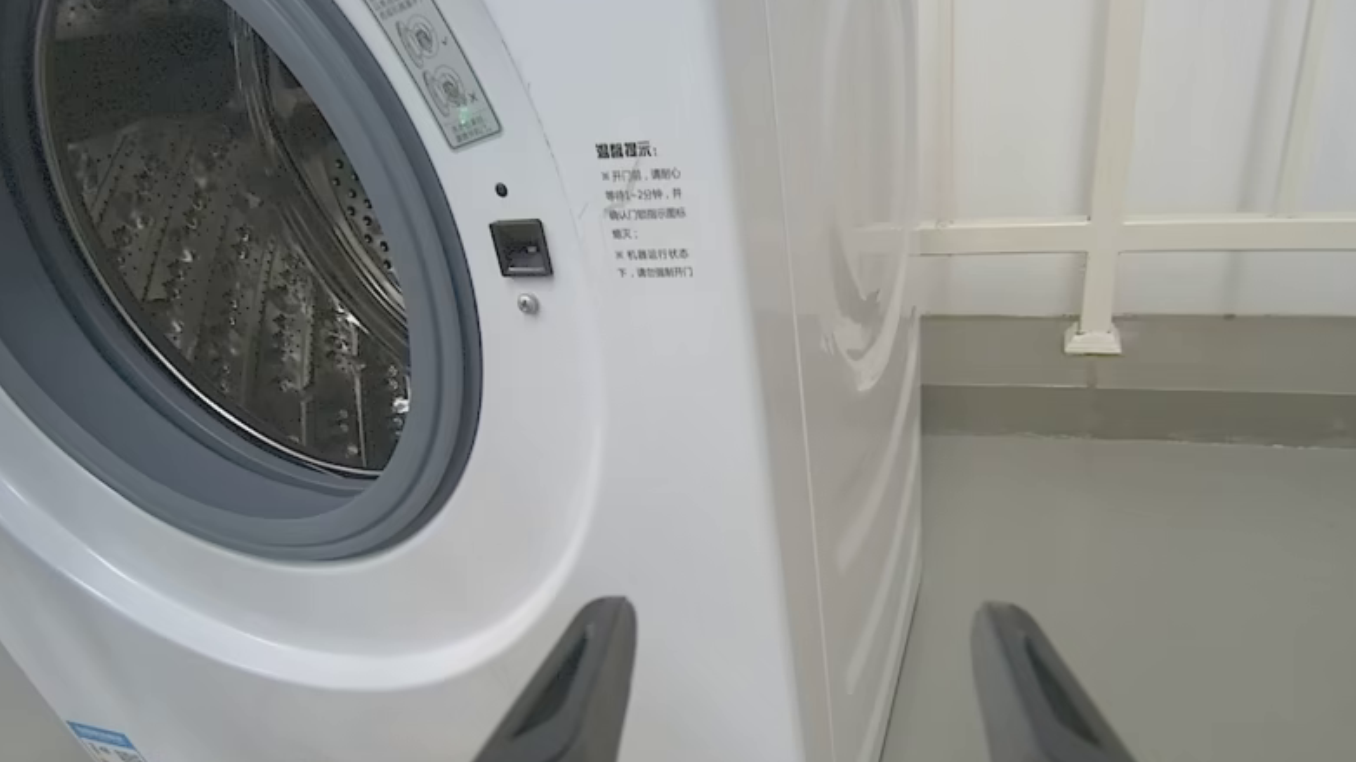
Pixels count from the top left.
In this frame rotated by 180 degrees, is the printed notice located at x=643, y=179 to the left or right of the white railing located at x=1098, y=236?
right
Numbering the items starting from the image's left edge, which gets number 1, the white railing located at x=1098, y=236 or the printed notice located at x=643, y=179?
the printed notice
